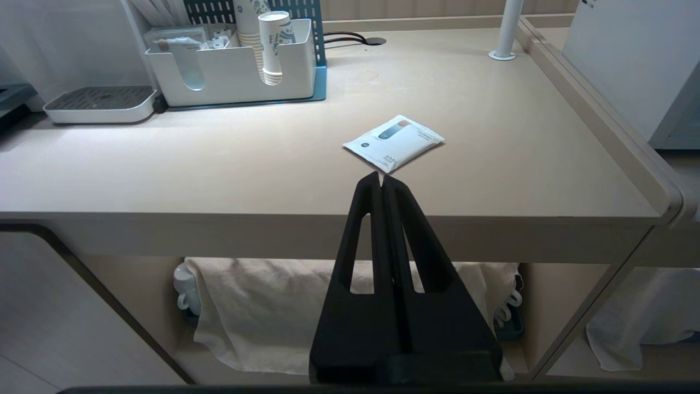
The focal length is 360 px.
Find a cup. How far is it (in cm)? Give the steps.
Position in the image: (275, 22)
Endpoints: (262, 43), (294, 39)
Span in pixels = √((294 − 262)² + (43 − 39)²) = 32 px
Physical span ≈ 5.5 cm
Distance from the camera = focal length × physical span / span in pixels = 360 × 5.5 / 32 = 61.9 cm
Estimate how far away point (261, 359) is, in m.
0.805
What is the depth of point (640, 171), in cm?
43.6
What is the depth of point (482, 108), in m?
0.604
